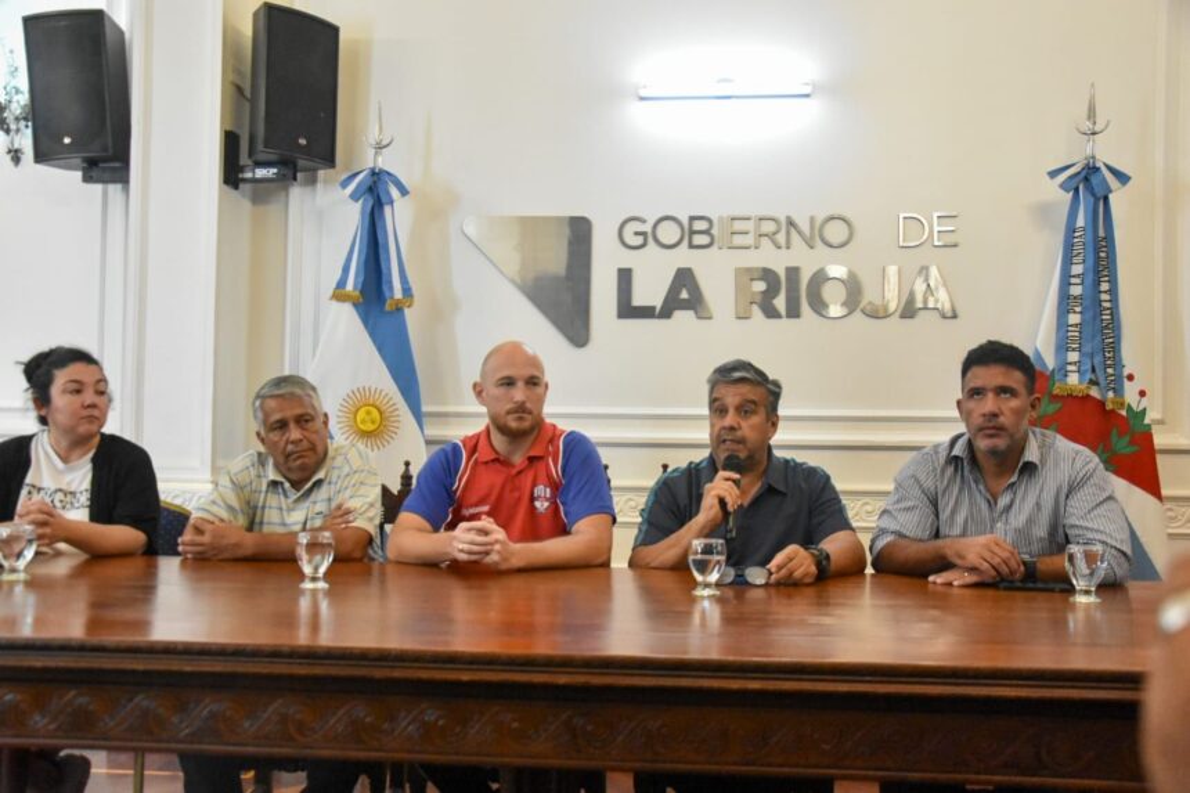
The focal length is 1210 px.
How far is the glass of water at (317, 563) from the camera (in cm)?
221.9
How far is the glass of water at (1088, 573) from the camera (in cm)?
218.2
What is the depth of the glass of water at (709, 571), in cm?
219.3
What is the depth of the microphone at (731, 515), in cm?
284.4
